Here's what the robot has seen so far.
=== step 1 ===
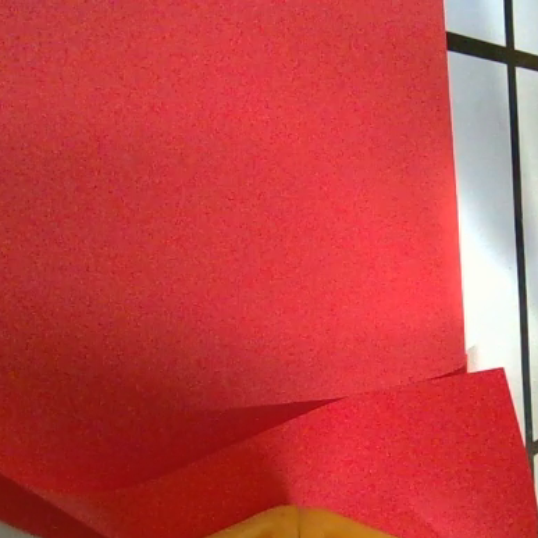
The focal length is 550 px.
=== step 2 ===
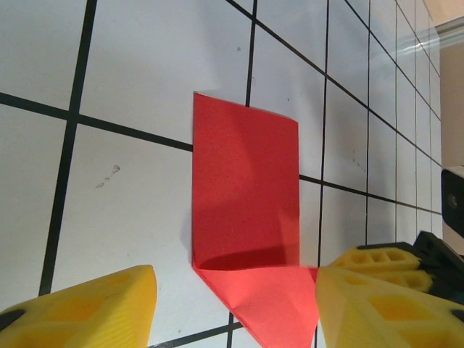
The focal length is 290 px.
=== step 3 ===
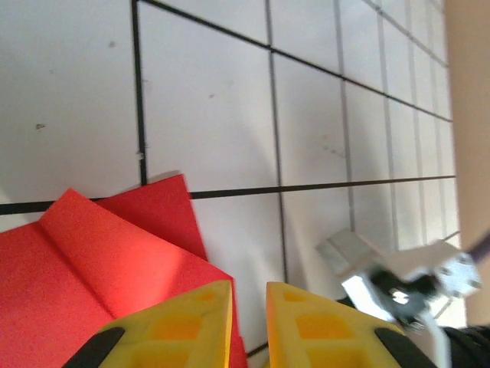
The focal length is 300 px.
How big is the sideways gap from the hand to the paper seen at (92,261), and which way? Left 6.6 cm
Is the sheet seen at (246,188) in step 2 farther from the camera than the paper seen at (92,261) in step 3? Yes
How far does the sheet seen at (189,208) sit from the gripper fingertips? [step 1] 5.7 cm
